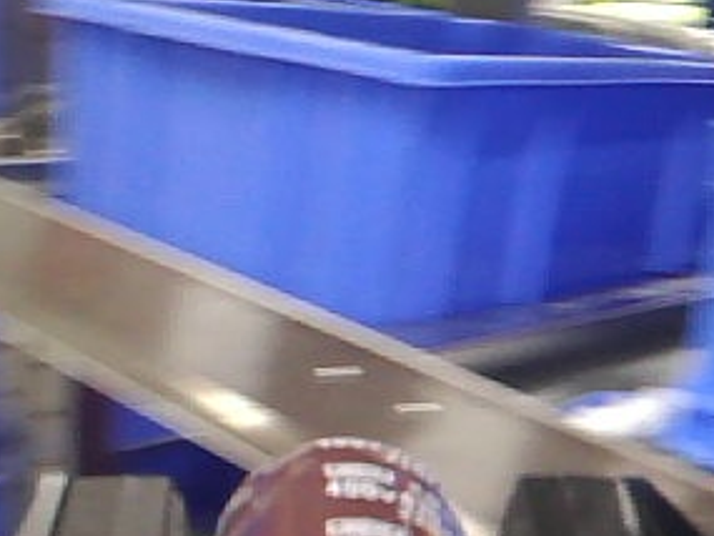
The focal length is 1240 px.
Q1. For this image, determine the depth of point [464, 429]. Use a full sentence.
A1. Point [464, 429] is at a depth of 62.6 centimeters.

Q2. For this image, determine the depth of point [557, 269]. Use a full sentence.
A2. Point [557, 269] is at a depth of 79.2 centimeters.

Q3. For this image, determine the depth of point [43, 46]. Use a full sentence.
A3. Point [43, 46] is at a depth of 101.5 centimeters.

